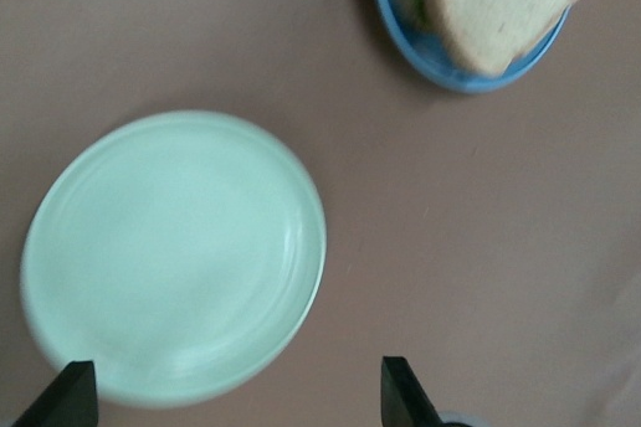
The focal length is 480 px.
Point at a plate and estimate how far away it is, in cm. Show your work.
Pixel: (173, 256)
Edges: (56, 181), (293, 334)
Size in pixels = sqrt((293 - 56)^2 + (334 - 181)^2) = 282 px
Real size ≈ 20.0 cm
Distance = focal length * real size / size in pixels = 480 * 20.0 / 282 = 34.0 cm
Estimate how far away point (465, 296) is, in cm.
45.6
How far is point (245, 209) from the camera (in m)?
0.346
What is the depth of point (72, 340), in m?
0.308
